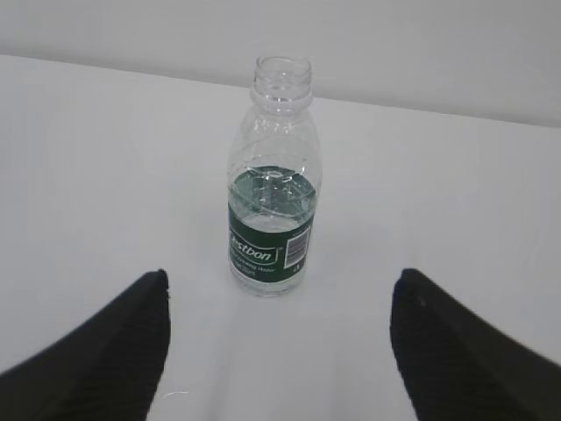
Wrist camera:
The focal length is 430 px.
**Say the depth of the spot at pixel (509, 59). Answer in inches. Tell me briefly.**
Estimated at 19.0 in.

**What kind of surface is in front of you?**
It is a plain, smooth, pale grey or white surface.

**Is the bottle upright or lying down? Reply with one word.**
Upright

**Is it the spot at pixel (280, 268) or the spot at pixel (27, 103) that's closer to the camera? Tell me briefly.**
That would be the spot at pixel (280, 268).

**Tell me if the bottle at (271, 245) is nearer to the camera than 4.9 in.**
no

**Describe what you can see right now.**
A clear plastic bottle with a dark green label stands on a pale surface, with two dark gripper fingers reaching in from the bottom corners.

